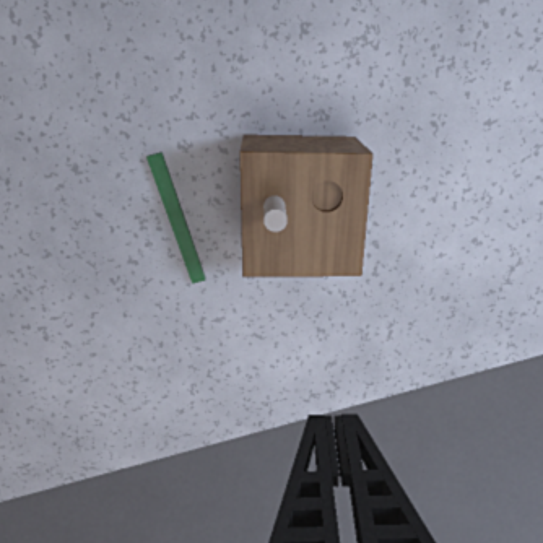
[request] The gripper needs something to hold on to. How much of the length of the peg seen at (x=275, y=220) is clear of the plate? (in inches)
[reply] ~1 inch
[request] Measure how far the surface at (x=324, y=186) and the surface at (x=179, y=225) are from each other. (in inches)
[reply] ~4 inches
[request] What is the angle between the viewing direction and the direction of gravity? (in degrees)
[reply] ~24 degrees
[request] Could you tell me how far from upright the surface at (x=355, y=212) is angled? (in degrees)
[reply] ~90 degrees
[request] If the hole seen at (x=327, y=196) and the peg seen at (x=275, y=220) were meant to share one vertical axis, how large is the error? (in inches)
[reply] ~1 inch
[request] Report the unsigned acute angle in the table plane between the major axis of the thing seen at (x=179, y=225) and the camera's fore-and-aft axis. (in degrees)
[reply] ~12 degrees
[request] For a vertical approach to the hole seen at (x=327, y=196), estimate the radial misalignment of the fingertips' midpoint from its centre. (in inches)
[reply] ~1 inch
